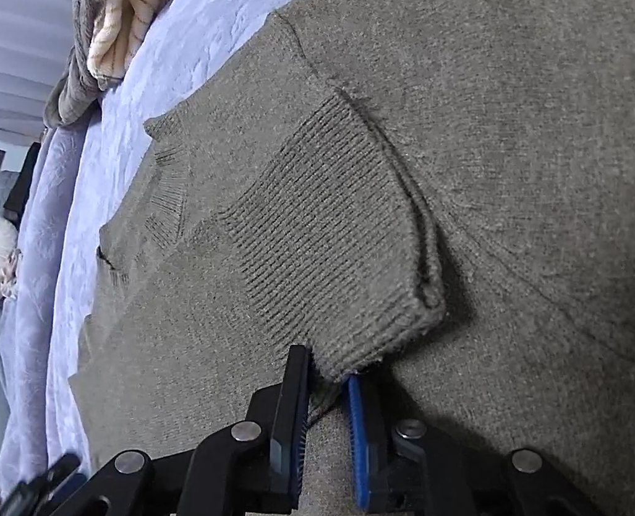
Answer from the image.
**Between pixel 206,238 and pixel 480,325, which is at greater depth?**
Pixel 206,238 is more distant.

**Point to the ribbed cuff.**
334,236

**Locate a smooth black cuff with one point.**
No smooth black cuff in view, so I can't say.

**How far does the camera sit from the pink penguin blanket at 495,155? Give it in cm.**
I can't spot any pink penguin blanket.

